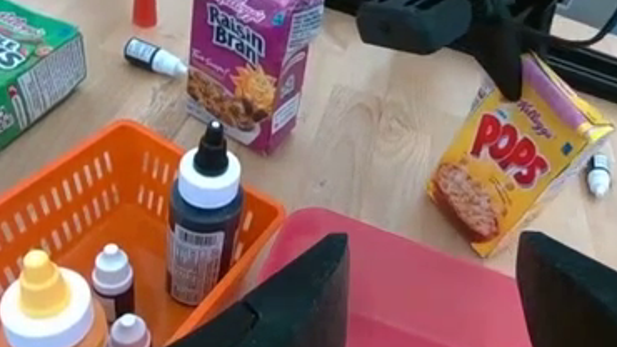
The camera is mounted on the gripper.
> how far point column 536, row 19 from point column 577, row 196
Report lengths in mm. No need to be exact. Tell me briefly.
Just about 205 mm.
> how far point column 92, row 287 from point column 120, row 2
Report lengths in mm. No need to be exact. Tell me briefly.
Just about 299 mm.
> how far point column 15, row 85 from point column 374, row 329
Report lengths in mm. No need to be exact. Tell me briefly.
Just about 261 mm.
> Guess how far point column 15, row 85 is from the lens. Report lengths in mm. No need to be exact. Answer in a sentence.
I'd say 349 mm.
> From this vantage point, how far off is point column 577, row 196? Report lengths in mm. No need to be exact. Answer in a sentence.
I'd estimate 441 mm.
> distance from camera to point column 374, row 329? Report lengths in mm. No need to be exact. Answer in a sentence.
I'd say 321 mm.
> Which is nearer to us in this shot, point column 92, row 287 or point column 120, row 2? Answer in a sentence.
Point column 92, row 287 is closest.
